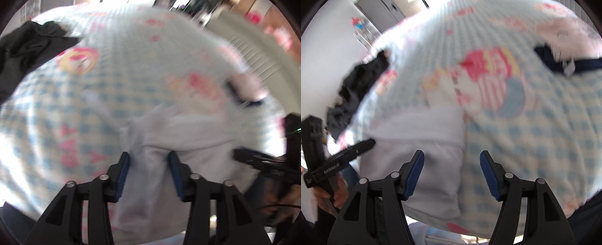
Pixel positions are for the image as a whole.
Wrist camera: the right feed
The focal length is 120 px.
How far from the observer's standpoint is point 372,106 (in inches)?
12.82

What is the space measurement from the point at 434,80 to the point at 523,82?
187 mm

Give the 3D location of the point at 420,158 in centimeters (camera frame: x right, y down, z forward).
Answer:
(-2.9, 3.4, 10.5)

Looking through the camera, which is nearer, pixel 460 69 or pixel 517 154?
pixel 517 154

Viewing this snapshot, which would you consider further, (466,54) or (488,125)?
(466,54)

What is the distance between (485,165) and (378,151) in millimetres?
188

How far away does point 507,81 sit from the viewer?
17.2 centimetres

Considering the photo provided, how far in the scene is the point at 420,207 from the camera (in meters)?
0.13

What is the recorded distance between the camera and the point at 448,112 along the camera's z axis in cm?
17.7

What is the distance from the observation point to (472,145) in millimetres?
153

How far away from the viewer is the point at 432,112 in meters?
0.18

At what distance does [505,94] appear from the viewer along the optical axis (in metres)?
0.16

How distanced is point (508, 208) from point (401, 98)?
0.965 ft

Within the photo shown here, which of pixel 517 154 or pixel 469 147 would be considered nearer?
pixel 517 154

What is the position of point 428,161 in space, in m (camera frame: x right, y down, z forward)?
(-0.028, 0.049, 0.142)

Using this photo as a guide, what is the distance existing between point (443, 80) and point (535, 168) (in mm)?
229

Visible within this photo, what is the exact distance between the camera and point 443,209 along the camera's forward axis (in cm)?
12.4
